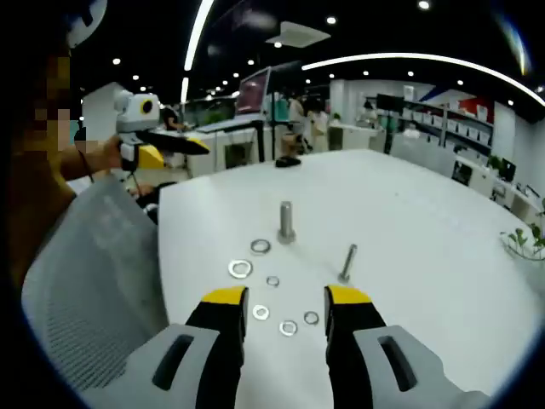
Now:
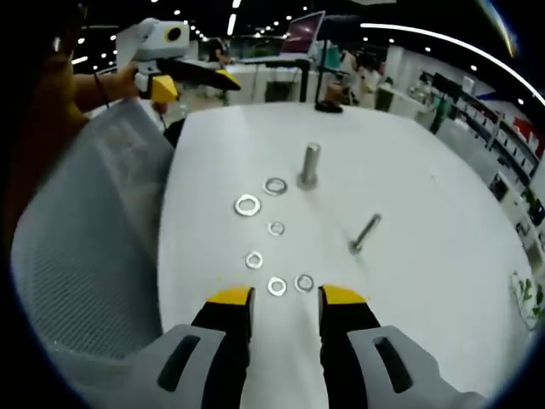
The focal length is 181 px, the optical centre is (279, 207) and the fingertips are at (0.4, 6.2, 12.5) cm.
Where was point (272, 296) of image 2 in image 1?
[285, 336]
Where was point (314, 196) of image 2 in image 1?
[296, 246]
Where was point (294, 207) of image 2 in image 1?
[281, 260]
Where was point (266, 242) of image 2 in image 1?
[266, 295]
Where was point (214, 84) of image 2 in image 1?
[187, 151]
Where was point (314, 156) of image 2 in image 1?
[288, 213]
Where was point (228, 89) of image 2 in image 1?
[199, 154]
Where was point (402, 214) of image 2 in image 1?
[377, 237]
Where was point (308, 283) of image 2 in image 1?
[314, 318]
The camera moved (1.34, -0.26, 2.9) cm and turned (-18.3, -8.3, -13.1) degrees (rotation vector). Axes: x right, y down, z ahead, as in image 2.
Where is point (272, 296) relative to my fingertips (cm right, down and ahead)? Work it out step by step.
Same point in image 1: (285, 336)
Lens distortion: too large to triangulate
Estimated depth ≈ 15.7 cm
Right of the camera ≈ -0.7 cm
Down from the camera ≈ 8.4 cm
Offset = (right, down, depth) − fingertips = (-0.7, 8.4, 15.7) − (0.4, 6.2, 12.5) = (-1.1, 2.2, 3.2) cm
Between the fingers? no
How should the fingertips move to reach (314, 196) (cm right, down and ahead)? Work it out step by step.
Same point in image 1: (296, 246)
Lens distortion: small
With the camera's turn undone = (296, 246) rotated by (18.3, 8.3, 13.1) degrees = (320, 194)
Disparity in x = 320 − 314 = 6 px, too small to triangulate
Estimated depth ≈ 25.3 cm
Right of the camera = (x − centre x) × depth / focal length = (314 − 279) × 25.3 / 181 = 4.9 cm
Down from the camera = (y − centre y) × depth / focal length = (196 − 207) × 25.3 / 181 = -1.5 cm
Offset = (right, down, depth) − fingertips = (4.9, -1.5, 25.3) − (0.4, 6.2, 12.5) = (4.5, -7.7, 12.8) cm
Between the fingers? no
